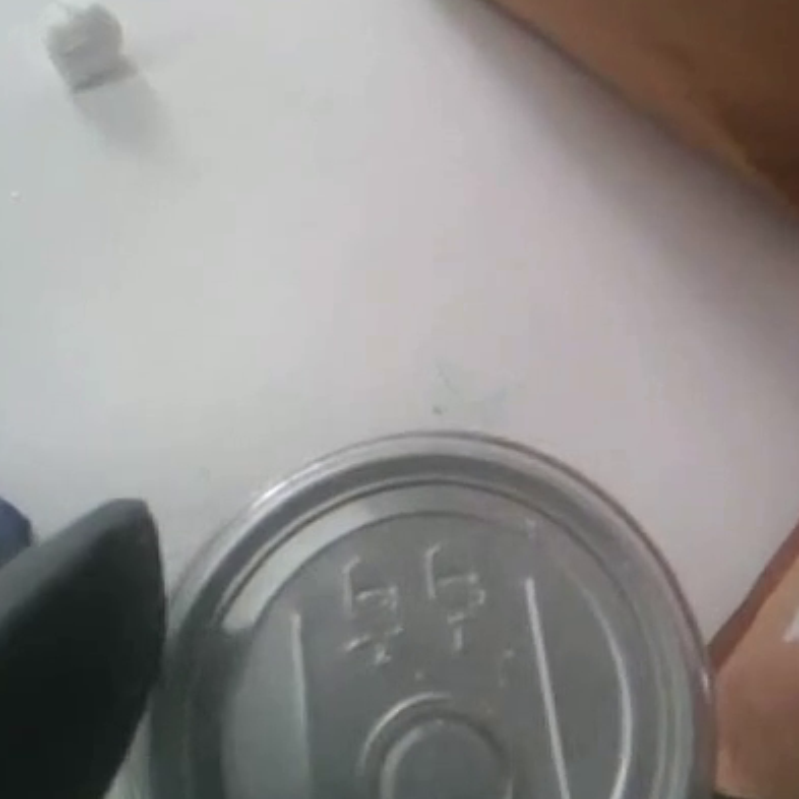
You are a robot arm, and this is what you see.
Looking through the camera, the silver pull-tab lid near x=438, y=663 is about 0.13 m away.
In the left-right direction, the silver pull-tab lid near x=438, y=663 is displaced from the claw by 0.01 m to the left.
